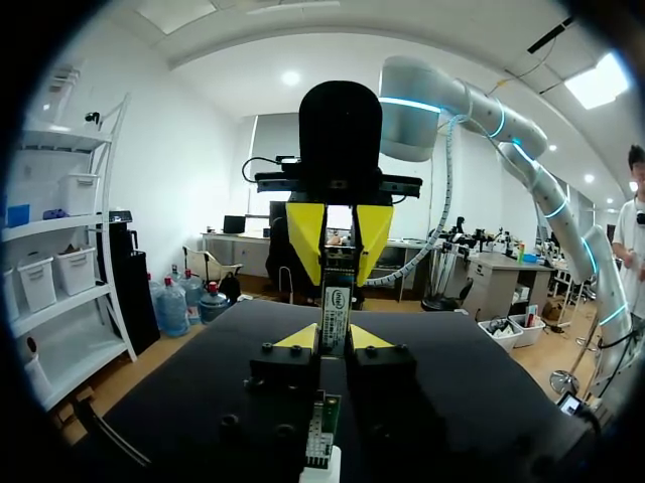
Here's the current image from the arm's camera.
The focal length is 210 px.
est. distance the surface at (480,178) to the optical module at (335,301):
3.41 m
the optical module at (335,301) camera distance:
0.10 m
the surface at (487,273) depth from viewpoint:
1.46 m
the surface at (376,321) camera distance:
0.51 m
